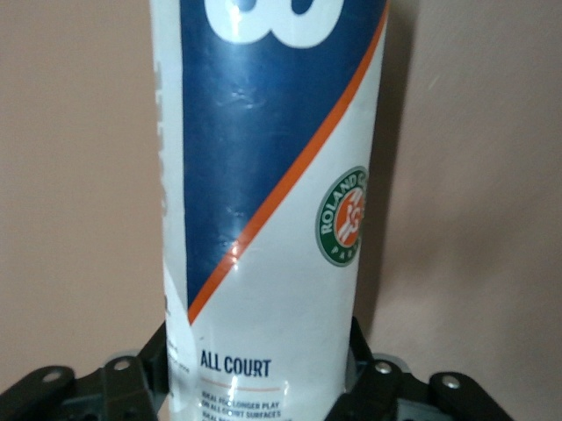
Does the point at 410,280 or the can at 262,175 sit farther from the camera?
(A) the can at 262,175 (B) the point at 410,280
=> B
Need depth of the point at 279,48 from the camera.
(A) 8 centimeters (B) 3 centimeters (C) 5 centimeters
=> A
Which is at less depth: the point at 542,288 or the point at 236,115?
(A) the point at 236,115 (B) the point at 542,288
=> A
Is the point at 64,29 further away from the camera than the point at 300,301?
(A) Yes (B) No
=> A
Depth reading at the point at 97,54?
(A) 37 centimeters (B) 5 centimeters (C) 19 centimeters (D) 10 centimeters
=> C
